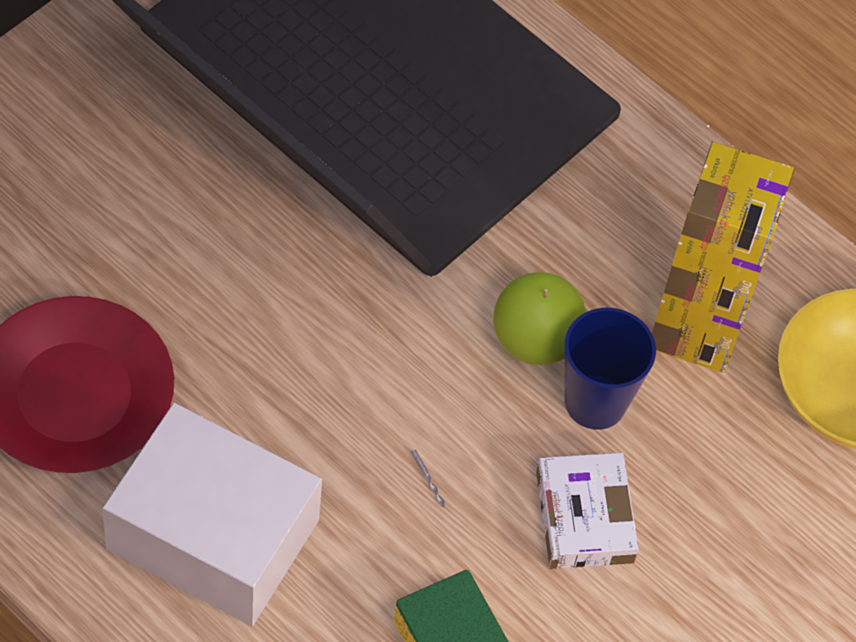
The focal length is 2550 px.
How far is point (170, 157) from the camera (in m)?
2.169
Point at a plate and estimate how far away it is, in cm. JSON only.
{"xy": [80, 384], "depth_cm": 205.1}
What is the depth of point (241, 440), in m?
1.955
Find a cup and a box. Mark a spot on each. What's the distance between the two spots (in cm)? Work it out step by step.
Cup: pixel (607, 361), depth ≈ 207.0 cm
Box: pixel (720, 255), depth ≈ 195.9 cm
Gap in the image plane ≈ 11.5 cm
Depth gap = 207.0 - 195.9 = 11.1 cm
Distance = √(gap in the image plane² + depth gap²) = √(11.5² + 11.1²) = 16.0 cm
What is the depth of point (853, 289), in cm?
209.9
